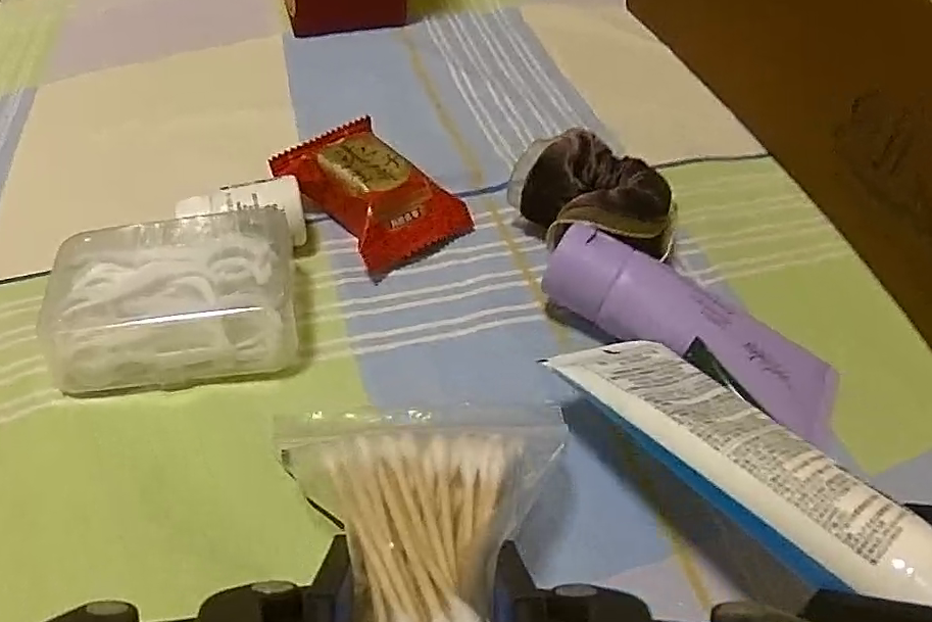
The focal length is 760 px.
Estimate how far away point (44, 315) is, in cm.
22.7
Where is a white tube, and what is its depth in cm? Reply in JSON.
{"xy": [792, 497], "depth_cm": 15.8}
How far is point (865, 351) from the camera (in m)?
0.258
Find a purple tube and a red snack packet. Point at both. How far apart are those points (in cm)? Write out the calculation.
Purple tube: at (605, 281), depth ≈ 24.1 cm
Red snack packet: at (344, 171), depth ≈ 27.9 cm
Difference in the image plane ≈ 10.0 cm
Depth difference = 27.9 − 24.1 = 3.8 cm
Distance = √(difference in the image plane² + depth difference²) = √(10.0² + 3.8²) = 10.7 cm
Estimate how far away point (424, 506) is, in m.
0.152
